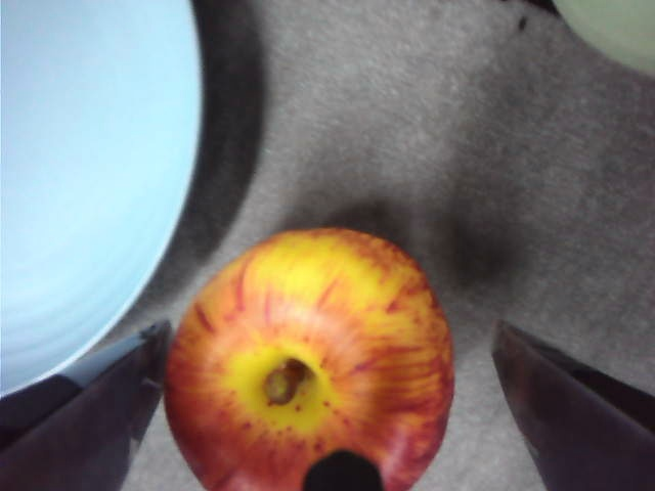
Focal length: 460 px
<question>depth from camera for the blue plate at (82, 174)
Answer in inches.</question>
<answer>about 6.5 inches</answer>
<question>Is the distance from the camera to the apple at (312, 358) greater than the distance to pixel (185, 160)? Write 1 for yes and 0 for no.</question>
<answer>0</answer>
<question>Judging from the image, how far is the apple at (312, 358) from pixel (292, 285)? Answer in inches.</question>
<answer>about 0.6 inches</answer>
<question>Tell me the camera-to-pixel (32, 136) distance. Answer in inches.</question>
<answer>about 6.6 inches</answer>
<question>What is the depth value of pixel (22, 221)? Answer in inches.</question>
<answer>about 6.7 inches</answer>
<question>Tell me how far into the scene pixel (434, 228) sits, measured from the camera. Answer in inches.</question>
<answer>about 6.1 inches</answer>
